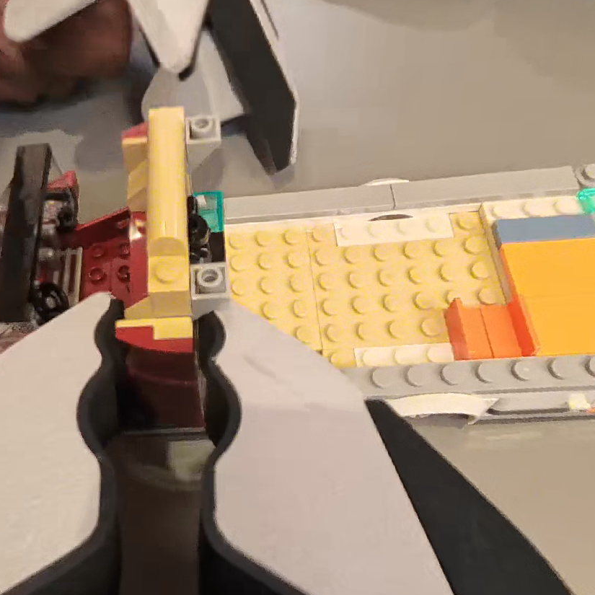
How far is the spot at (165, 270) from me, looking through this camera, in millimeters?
About 107 mm.
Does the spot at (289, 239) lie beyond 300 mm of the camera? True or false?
False.
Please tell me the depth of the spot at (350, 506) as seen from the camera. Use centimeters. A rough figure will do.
About 8 cm.
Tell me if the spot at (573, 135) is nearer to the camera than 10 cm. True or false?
False.
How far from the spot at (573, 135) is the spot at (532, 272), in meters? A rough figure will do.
About 0.08 m.
